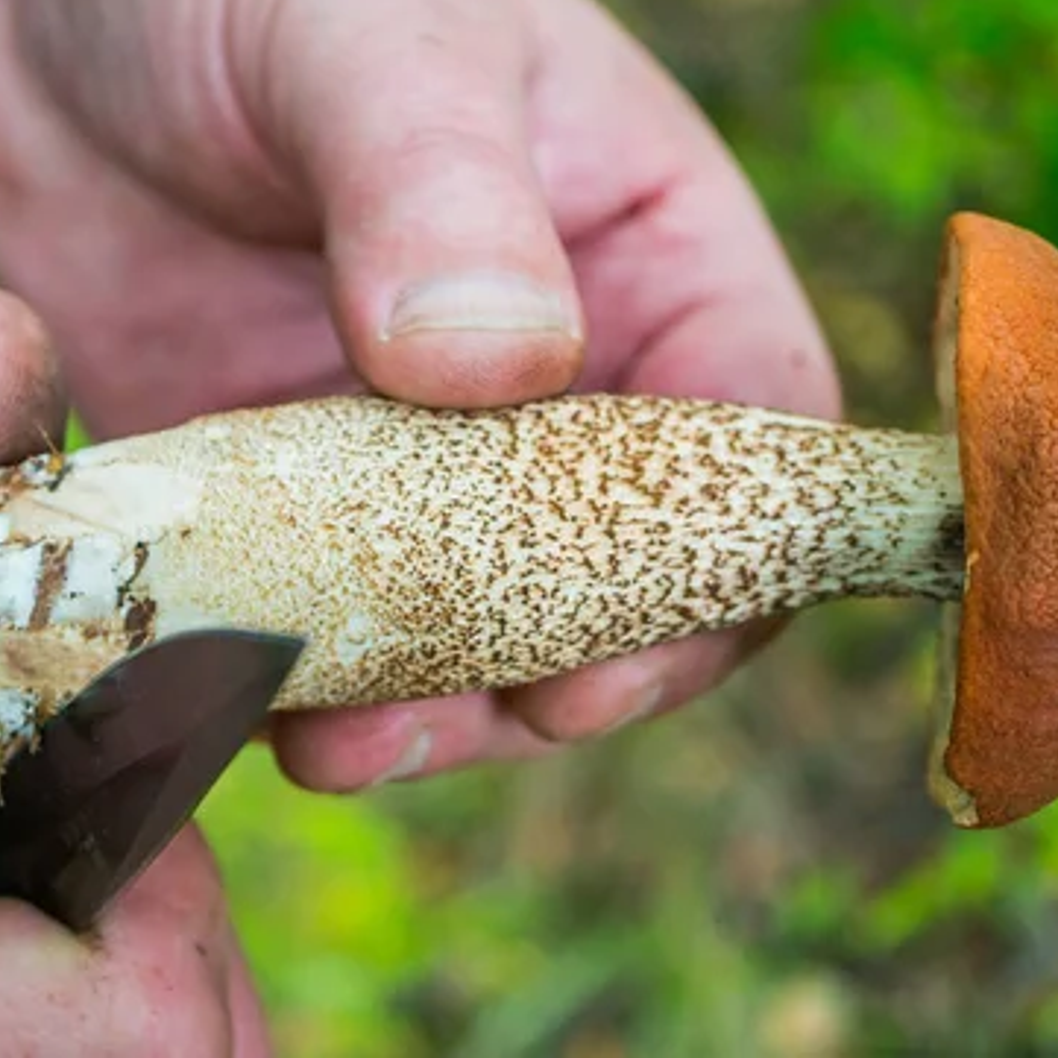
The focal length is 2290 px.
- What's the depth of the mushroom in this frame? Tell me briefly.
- It's roughly 22.9 centimetres from the lens.
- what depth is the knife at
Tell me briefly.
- Roughly 21.2 centimetres from the viewpoint.
